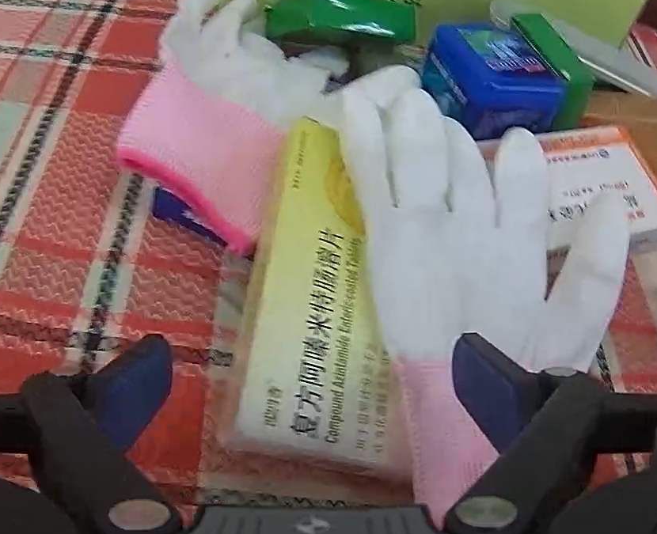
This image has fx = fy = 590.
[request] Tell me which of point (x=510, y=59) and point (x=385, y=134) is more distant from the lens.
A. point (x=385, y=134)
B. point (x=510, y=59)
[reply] B.
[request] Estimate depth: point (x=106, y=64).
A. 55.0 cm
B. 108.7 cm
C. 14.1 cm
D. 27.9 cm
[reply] D.
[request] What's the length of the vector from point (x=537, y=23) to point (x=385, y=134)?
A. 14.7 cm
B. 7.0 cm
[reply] A.
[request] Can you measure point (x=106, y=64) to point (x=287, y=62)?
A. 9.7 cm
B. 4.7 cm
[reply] A.
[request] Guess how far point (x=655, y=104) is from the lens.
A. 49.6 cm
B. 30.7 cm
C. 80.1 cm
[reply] B.
